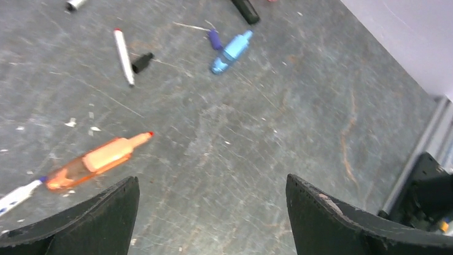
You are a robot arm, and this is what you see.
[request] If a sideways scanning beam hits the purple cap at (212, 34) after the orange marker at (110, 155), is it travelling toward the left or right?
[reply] right
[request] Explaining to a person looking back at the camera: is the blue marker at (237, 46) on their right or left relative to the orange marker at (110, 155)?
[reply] left
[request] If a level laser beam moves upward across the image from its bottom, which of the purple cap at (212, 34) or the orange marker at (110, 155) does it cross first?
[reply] the orange marker
